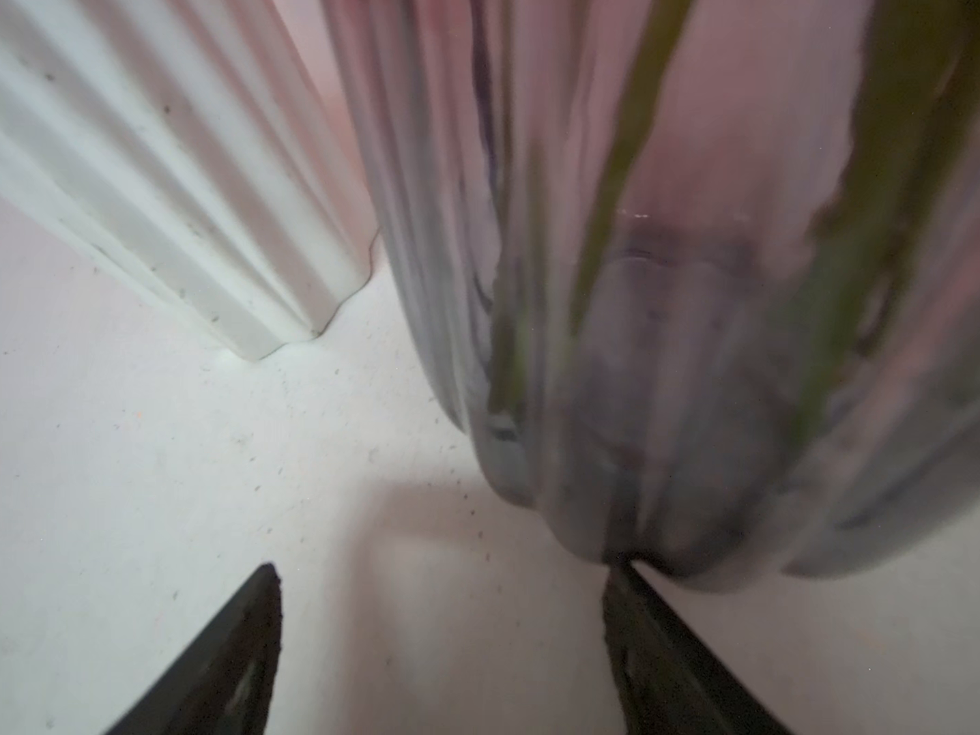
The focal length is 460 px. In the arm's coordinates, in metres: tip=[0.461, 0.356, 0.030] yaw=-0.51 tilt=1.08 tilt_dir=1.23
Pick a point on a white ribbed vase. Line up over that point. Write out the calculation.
White ribbed vase: pixel (89, 96)
Going straight down, the gripper lands at: (447, 595)
Gap right in the picture ≈ -0.041 m
Gap up in the picture ≈ 0.070 m
Picture right, in the arm's axes = (cos(yaw), sin(yaw)) = (cos(-0.51), sin(-0.51)) = (0.873, -0.488)
Picture up, in the arm's axes = (-sin(yaw), cos(yaw)) = (0.488, 0.873)
Move = gap right · picture right + gap up · picture up = -0.041 · (0.873, -0.488) + 0.070 · (0.488, 0.873) = (-0.002, 0.081) m
Target = tip + move = (0.461, 0.356) + (-0.002, 0.081) = (0.459, 0.437) m
Length of the move = √((-0.002)² + 0.081²) = 0.081 m
Already lined up (within 0.02 m)? 0.081 ≥ 0.02, so no
